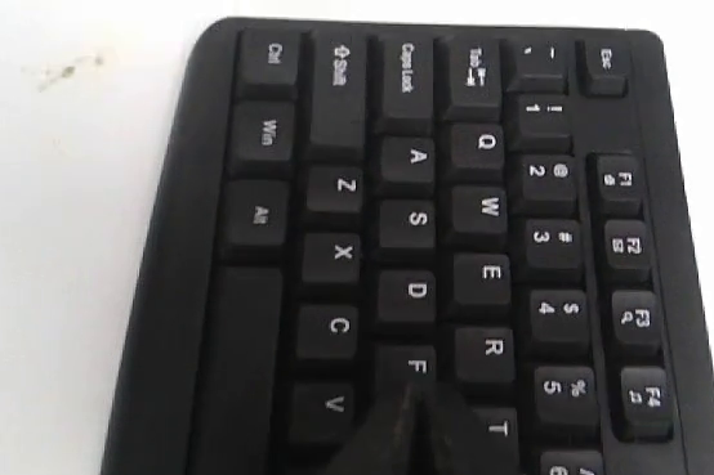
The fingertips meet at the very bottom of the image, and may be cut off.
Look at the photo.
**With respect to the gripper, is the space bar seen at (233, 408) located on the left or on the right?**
left

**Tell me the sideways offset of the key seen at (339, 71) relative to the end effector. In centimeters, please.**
2.1 centimeters to the left

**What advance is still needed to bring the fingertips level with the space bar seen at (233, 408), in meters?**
about 0.028 meters

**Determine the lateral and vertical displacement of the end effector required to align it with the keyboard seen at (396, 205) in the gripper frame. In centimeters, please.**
0.5 centimeters to the left, 3.5 centimeters up

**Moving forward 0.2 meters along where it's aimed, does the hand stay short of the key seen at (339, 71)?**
no

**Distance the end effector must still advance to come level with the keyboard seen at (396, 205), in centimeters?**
about 6.2 centimeters

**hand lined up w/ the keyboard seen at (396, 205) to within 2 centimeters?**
no

